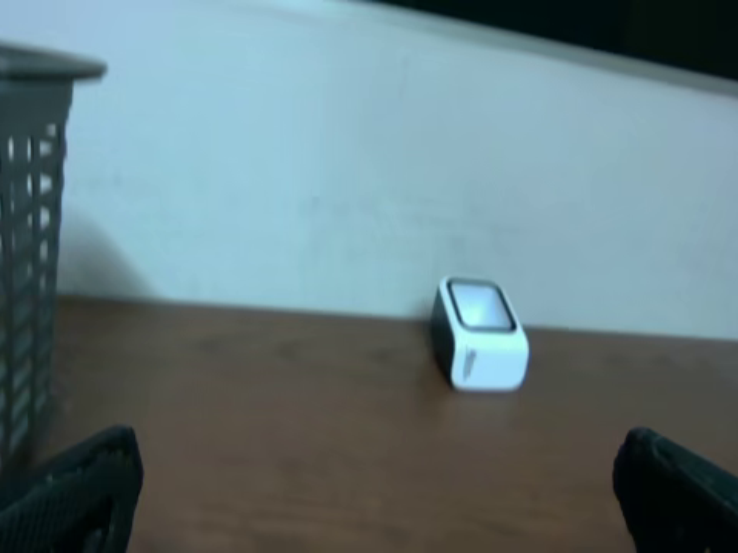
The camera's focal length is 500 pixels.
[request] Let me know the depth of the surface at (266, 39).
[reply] Approx. 0.534 m
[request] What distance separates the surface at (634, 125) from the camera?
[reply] Approx. 0.634 m
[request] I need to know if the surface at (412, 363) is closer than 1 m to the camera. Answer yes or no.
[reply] Yes
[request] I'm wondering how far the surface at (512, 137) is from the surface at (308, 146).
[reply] Approx. 0.252 m
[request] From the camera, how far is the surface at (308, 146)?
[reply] Approx. 0.585 m
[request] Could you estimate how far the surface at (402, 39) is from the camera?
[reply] Approx. 0.553 m
